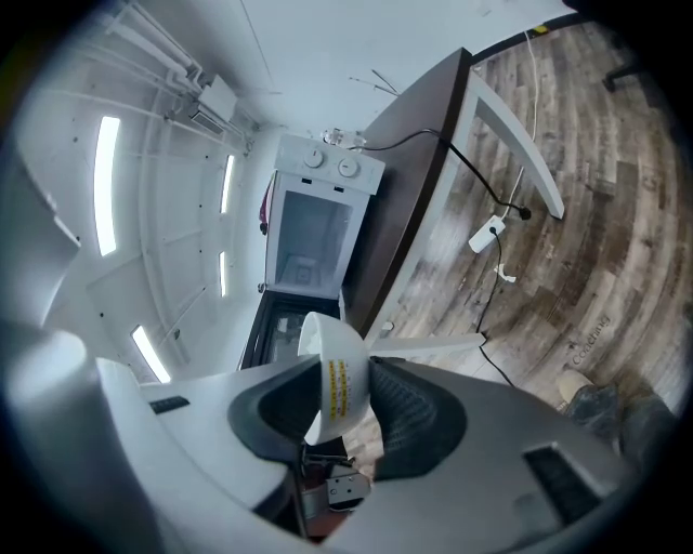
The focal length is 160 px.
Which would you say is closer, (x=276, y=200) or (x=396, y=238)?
(x=396, y=238)

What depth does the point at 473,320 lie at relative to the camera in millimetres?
763

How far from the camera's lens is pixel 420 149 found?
0.755ft

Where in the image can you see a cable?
(494, 233)

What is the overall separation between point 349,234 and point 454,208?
0.996m

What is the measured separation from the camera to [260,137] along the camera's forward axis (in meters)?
3.180

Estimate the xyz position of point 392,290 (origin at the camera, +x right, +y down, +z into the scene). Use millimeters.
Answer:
(93, 30, 339)

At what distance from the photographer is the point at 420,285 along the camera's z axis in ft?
4.107

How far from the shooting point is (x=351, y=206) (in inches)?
15.99

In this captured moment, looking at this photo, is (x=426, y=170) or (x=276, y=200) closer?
(x=426, y=170)

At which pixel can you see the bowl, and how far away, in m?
(337, 368), 0.089 m

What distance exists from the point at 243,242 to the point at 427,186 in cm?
526.6

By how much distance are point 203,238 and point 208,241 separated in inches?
8.39

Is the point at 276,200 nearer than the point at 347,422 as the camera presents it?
No

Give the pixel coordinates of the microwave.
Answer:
(311, 228)

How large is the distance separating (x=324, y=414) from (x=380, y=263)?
286 mm

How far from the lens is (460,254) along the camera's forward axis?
92.0 cm

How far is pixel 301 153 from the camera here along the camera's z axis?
0.953ft

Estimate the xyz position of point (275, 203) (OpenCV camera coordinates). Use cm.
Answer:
(-17.8, -17.7, 36.2)

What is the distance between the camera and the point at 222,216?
3540mm
